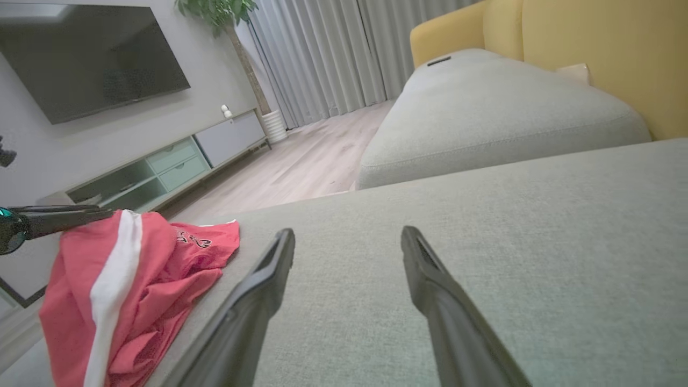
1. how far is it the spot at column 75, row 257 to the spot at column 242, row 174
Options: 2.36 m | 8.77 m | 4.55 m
2.36 m
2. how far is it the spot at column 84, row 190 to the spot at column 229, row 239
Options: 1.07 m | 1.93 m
1.93 m
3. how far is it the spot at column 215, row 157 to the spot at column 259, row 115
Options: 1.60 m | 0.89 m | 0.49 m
0.89 m
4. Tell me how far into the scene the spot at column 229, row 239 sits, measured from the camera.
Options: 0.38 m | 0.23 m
0.38 m
